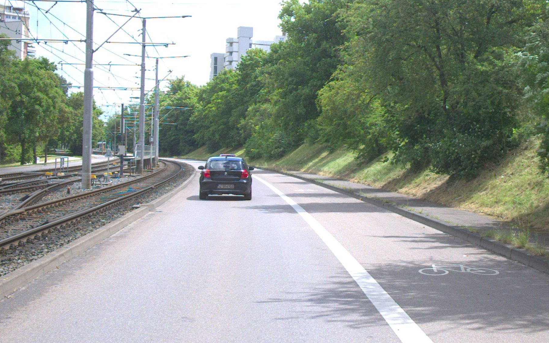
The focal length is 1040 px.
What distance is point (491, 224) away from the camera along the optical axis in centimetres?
2080

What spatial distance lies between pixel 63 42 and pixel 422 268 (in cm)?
2994

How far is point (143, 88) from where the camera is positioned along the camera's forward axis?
72.2 meters

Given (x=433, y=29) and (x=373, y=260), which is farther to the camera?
(x=433, y=29)

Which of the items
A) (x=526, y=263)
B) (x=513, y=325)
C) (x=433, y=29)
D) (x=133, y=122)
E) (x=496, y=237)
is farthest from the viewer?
(x=133, y=122)

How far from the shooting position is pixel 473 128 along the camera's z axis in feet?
97.3

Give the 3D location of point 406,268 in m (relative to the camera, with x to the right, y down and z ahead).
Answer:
(1.79, 1.32, 14.17)

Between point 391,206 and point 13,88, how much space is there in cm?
4928

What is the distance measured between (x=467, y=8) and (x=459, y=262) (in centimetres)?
1566

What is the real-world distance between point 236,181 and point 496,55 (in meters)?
9.11

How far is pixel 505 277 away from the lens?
13.1 m

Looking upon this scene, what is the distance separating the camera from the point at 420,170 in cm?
3946

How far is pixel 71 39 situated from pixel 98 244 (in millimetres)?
26340

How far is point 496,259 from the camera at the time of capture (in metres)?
15.3

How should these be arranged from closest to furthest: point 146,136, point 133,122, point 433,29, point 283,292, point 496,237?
point 283,292
point 496,237
point 433,29
point 133,122
point 146,136

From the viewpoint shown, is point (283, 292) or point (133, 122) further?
point (133, 122)

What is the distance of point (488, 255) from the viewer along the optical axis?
15841 millimetres

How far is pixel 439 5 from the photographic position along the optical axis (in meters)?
29.1

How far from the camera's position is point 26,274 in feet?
38.8

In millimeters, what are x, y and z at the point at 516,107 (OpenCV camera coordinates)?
(6850, -1786, 29353)

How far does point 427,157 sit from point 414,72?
5.98 metres

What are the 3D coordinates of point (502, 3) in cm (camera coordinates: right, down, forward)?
(627, -457, 2852)

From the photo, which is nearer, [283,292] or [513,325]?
[513,325]
